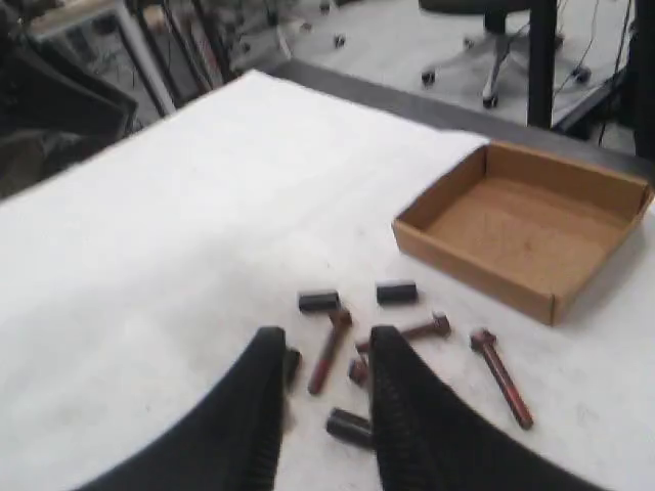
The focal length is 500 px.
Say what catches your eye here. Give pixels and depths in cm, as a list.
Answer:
- sleeve [396, 293]: 43.3 cm
- box [471, 268]: 42.5 cm
- bolt [328, 349]: 41.0 cm

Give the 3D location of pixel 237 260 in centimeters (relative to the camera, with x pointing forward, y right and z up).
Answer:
(52.4, -9.5, -4.0)

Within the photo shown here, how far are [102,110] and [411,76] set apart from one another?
204.2 cm

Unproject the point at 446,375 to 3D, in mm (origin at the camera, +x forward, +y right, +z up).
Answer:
(374, 88, -114)

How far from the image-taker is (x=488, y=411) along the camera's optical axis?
347 mm

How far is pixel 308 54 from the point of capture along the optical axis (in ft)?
8.740

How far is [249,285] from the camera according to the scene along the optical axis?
0.492 m

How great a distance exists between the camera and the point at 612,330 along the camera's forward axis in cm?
37.2

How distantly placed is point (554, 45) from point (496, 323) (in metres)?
1.192

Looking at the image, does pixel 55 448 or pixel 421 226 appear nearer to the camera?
pixel 55 448

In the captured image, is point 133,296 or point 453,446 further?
point 133,296

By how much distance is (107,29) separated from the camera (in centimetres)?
316.5

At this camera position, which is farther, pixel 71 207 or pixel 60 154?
pixel 60 154

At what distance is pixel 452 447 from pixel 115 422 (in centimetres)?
41.0

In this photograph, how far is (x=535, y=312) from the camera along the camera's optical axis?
38.9 cm

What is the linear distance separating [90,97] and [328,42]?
2574 mm

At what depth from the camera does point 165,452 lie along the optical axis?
67 millimetres

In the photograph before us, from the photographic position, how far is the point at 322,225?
536 mm
